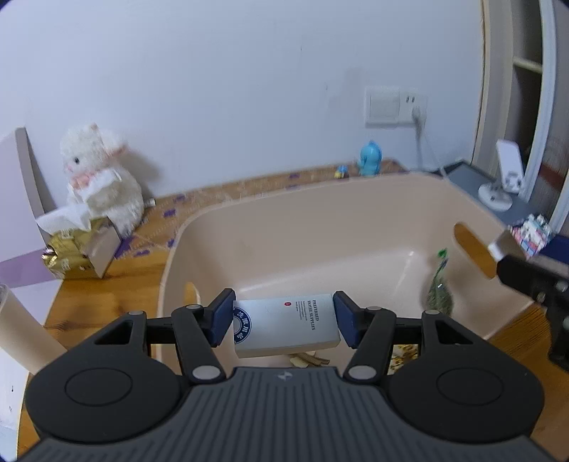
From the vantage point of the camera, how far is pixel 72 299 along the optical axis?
12.66 inches

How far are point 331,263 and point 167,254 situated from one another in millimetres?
254

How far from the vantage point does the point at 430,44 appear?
0.43 metres

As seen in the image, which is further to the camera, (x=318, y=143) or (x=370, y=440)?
(x=318, y=143)

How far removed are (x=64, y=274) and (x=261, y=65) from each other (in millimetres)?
529

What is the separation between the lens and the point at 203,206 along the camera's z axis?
498 millimetres

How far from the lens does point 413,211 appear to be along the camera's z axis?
0.984ft

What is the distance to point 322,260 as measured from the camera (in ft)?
1.07

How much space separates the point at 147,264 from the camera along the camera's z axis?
0.38 metres

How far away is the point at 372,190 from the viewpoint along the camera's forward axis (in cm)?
28.1

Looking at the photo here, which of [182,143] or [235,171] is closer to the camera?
[182,143]

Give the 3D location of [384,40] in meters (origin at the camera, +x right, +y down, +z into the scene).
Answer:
(0.212, -0.409, 0.427)

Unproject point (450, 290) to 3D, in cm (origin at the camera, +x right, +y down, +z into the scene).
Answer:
(19.7, 6.9, 26.7)

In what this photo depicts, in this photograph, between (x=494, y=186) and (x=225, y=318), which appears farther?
(x=494, y=186)

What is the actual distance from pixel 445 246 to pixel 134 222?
20.19 inches

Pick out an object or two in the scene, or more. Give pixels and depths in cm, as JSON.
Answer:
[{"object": "beige tub", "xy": [320, 227], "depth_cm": 29.7}, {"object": "white box", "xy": [286, 329], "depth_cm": 12.9}]

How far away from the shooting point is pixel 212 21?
35.8 cm

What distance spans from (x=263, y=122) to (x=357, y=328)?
1.594ft
